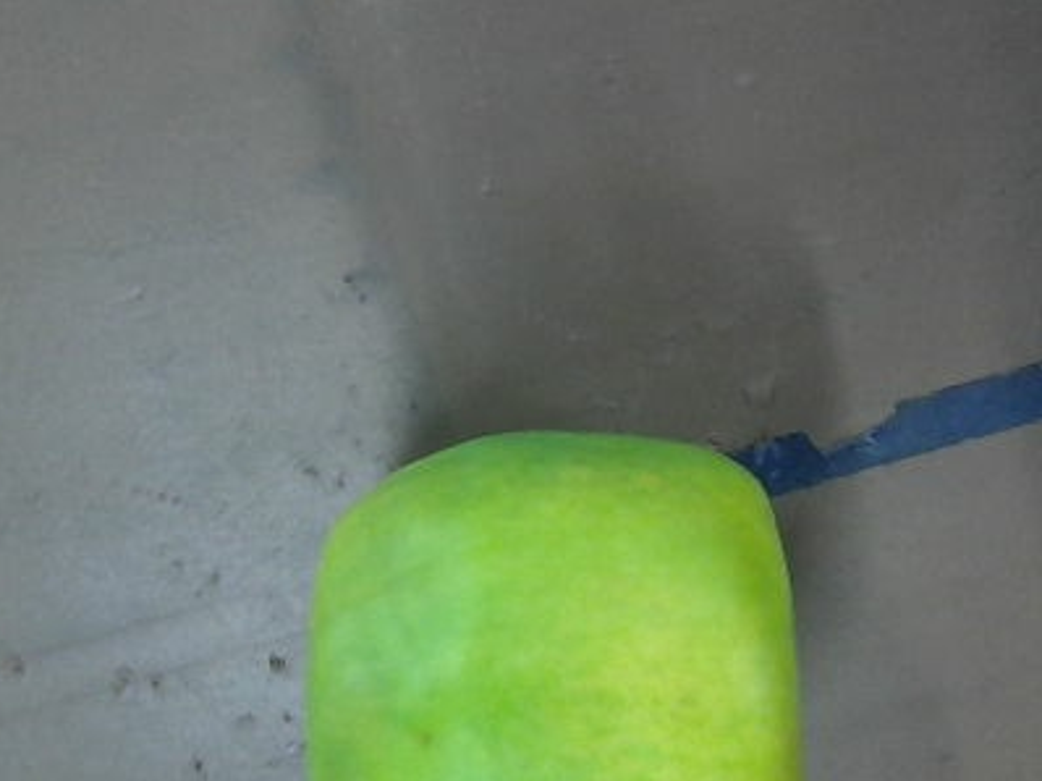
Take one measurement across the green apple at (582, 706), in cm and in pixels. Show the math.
Physical size ≈ 6.3 cm
Edge pixels: (308, 715), (795, 700)
Apparent size = √((795 - 308)² + (715 - 700)²) = 487 px
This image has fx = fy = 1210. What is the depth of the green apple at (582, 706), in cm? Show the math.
Depth = focal length · physical size / apparent size = 1210 · 6.3 / 487 = 15.7 cm
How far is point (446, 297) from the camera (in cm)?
20.7
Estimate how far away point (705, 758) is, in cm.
14.8
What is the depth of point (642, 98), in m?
0.200
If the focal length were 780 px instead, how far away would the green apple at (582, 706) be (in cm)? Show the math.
Depth = focal length · physical size / apparent size = 780 · 6.3 / 487 = 10.1 cm
